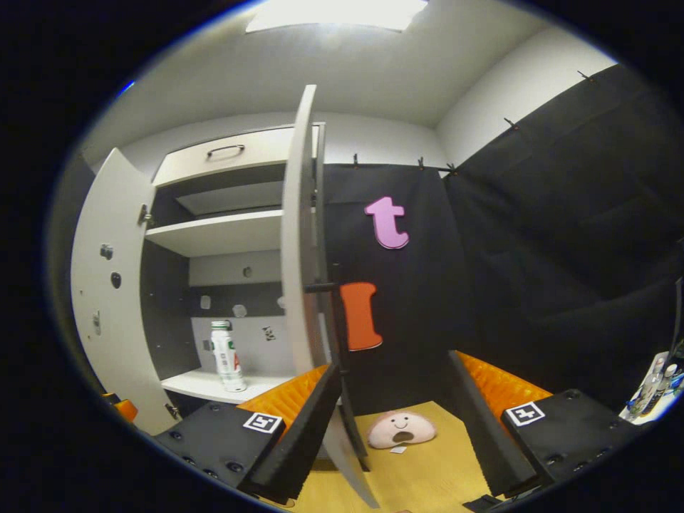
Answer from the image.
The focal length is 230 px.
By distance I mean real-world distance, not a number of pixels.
**I want to know how far the spot at pixel (330, 117) is from the spot at pixel (222, 298). No need to be exact. Tell me briefly.**
It's about 191 cm.

**farther from camera: the spot at pixel (380, 323) or the spot at pixel (307, 316)? Tell me briefly.**
Probably the spot at pixel (380, 323).

**I need the actual distance from the spot at pixel (307, 316) to the spot at pixel (278, 192), not the on-screen one. No need to be exact. Tell me briefly.**
About 58 cm.

**How far does the camera sit from the spot at pixel (410, 201)? No need to be exact. Tell me briefly.**
Somewhere near 108 cm.

**How much distance lies between the spot at pixel (410, 201) and the spot at pixel (387, 229), point to point? No need to be exact. Tell me briefly.**
Best guess: 23 cm.

**Which object, the spot at pixel (222, 298) or the spot at pixel (387, 229), has more distance to the camera? Tell me briefly.**
The spot at pixel (387, 229) is farther.

**I want to know how far the spot at pixel (278, 192) is from the camera. No need to be exact. Tell me briefly.**
67 cm or so.

